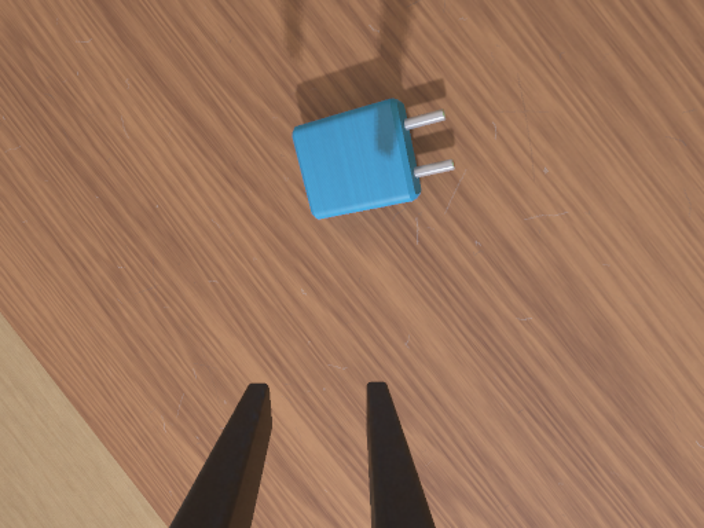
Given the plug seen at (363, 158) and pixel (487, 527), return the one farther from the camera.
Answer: Pixel (487, 527) is the more distant one.
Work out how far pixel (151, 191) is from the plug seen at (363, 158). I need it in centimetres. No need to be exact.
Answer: About 13 centimetres.
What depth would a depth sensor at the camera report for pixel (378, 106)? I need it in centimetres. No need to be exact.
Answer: Approximately 18 centimetres.
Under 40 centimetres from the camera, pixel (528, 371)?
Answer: yes
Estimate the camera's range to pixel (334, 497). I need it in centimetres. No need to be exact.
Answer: Maybe 26 centimetres.
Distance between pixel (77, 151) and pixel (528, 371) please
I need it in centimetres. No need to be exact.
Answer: Estimated: 26 centimetres.
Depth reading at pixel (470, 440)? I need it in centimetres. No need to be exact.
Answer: Looks like 22 centimetres.
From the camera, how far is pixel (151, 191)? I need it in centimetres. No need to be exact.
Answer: The depth is 25 centimetres.
